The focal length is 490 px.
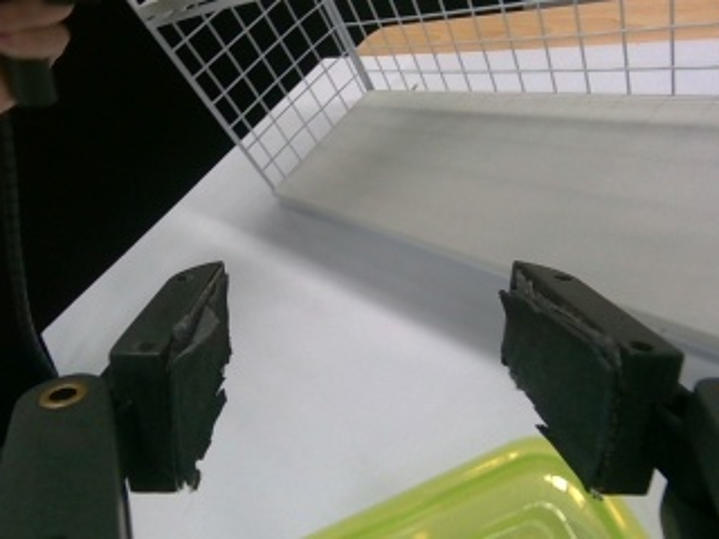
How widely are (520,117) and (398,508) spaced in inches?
11.33

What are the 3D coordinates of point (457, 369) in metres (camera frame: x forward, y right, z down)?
(0.278, 0.054, 0.056)

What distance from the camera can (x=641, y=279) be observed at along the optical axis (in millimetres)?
249

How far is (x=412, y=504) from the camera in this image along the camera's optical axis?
194mm

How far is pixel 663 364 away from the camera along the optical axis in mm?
64

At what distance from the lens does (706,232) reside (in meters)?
0.249

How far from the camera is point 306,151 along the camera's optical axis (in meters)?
0.506

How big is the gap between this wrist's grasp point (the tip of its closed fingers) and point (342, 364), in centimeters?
20.9

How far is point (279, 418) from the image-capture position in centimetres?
30.9

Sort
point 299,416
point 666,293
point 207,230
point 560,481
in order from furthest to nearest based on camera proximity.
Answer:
point 207,230
point 299,416
point 666,293
point 560,481

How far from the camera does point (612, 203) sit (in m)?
0.284

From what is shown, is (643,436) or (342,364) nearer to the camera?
(643,436)

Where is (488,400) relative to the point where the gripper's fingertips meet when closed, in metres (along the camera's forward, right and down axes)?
(0.147, 0.066, 0.062)

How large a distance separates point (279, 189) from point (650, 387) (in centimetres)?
43.1

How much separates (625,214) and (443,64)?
10.70 inches

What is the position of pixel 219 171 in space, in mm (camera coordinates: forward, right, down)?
(574, -168, -117)

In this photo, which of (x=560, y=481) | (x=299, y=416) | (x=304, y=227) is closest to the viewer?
(x=560, y=481)

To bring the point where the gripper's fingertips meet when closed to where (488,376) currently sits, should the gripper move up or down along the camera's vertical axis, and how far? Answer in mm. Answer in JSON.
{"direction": "down", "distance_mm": 51}

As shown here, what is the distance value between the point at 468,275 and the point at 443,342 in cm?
5.0

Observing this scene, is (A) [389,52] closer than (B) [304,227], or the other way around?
(B) [304,227]

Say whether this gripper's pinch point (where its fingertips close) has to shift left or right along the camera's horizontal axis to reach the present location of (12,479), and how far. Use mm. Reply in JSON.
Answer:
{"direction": "left", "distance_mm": 40}

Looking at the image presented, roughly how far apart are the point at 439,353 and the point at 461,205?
10.9 centimetres

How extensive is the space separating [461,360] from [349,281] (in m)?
0.111

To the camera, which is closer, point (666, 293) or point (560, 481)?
point (560, 481)

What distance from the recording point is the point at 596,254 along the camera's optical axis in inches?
10.61

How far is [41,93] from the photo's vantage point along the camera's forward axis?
0.896ft

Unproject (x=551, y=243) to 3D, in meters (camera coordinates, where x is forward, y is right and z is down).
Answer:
(0.287, 0.109, -0.015)
